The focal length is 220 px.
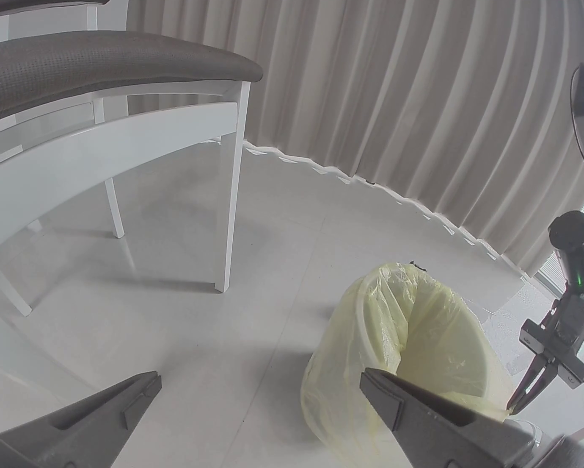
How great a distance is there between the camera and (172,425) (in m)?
0.24

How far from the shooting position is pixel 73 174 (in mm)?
91

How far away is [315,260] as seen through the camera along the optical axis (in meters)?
0.67

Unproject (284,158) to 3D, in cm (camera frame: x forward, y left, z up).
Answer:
(140.9, 3.9, 48.5)

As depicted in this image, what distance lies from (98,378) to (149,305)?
0.19 m

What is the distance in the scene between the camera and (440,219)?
1.33 m

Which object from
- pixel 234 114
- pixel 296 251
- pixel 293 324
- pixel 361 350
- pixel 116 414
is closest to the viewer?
pixel 116 414

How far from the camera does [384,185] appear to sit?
1.43 m

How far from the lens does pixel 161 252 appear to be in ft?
1.75

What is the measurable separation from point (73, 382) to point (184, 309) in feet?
0.91

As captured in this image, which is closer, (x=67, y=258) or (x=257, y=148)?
(x=67, y=258)

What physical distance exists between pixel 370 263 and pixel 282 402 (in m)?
0.54

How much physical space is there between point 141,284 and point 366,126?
1294 mm

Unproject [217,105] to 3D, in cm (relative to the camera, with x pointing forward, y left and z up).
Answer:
(22.5, 7.8, 14.8)

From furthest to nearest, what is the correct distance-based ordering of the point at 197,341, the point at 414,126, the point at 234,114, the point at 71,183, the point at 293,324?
the point at 414,126, the point at 293,324, the point at 197,341, the point at 234,114, the point at 71,183

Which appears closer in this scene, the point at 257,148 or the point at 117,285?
the point at 117,285

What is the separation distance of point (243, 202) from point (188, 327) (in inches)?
21.79

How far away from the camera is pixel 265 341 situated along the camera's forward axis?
421mm

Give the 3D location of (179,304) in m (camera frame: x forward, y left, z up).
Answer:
(0.428, 0.247, -0.153)

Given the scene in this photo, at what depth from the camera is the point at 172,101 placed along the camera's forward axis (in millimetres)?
1375

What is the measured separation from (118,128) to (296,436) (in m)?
0.47

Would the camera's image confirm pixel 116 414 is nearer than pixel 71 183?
Yes

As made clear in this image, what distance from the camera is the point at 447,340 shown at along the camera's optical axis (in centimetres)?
28.9
